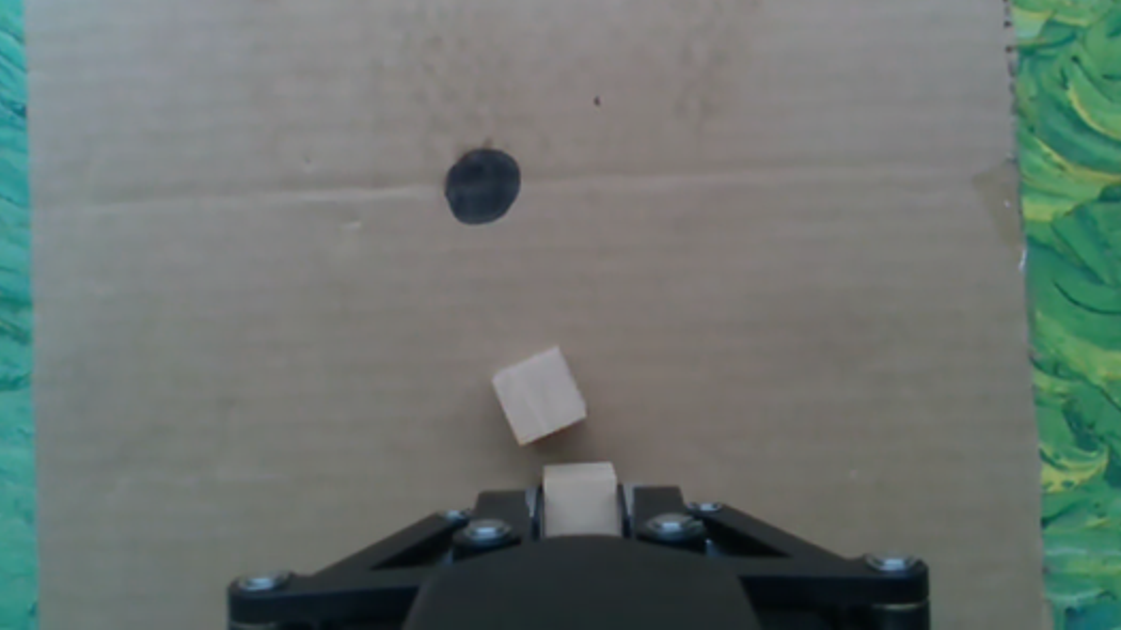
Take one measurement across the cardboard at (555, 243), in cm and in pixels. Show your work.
True span ≈ 27.9 cm
Edge pixels: (35, 245), (1002, 243)
Apparent span = √((1002 − 35)² + (245 − 243)²) = 967 px
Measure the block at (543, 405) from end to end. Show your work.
True span ≈ 2.1 cm
Edge pixels: (523, 361), (555, 431)
Apparent span = √((555 − 523)² + (431 − 361)²) = 77 px
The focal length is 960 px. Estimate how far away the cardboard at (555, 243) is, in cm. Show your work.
Depth = focal length × true span ÷ apparent span = 960 × 27.9 ÷ 967 = 27.7 cm
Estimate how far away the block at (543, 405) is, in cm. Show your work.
Depth = focal length × true span ÷ apparent span = 960 × 2.1 ÷ 77 = 26.2 cm
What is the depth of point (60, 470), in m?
0.276
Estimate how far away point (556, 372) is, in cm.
26.5
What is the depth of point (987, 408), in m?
0.279
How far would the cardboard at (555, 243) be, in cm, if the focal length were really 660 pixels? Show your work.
Depth = focal length × true span ÷ apparent span = 660 × 27.9 ÷ 967 = 19.0 cm
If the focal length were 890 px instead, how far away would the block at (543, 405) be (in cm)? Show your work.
Depth = focal length × true span ÷ apparent span = 890 × 2.1 ÷ 77 = 24.3 cm
